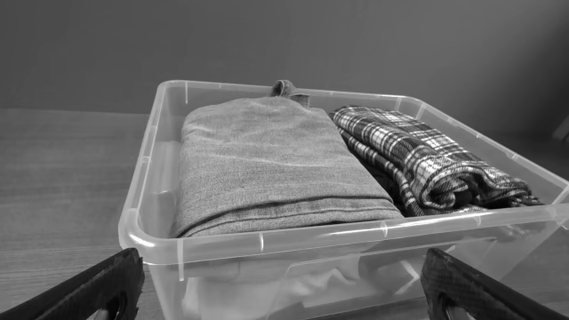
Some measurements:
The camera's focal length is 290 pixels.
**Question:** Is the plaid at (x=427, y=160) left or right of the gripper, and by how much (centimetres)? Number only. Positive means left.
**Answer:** -12.6

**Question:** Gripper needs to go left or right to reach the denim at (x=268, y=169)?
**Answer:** left

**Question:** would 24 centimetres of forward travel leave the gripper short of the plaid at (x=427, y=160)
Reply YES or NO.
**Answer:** NO

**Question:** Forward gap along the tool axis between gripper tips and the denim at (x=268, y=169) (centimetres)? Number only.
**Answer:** 14.3

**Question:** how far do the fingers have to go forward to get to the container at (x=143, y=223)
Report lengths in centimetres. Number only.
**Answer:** 5.8

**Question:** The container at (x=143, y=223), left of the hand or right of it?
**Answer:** left

